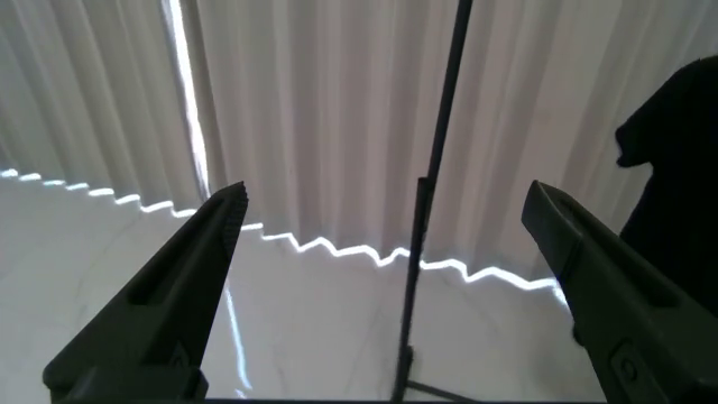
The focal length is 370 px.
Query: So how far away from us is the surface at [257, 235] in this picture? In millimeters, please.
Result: Roughly 1672 millimeters.
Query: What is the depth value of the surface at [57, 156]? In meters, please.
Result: Roughly 1.818 meters.
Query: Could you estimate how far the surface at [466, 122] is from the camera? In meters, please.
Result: Roughly 1.227 meters.
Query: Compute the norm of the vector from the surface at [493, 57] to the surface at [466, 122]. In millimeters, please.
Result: Roughly 222 millimeters.
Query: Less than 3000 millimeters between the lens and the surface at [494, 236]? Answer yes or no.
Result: Yes.
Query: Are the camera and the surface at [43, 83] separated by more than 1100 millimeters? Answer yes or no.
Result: Yes.
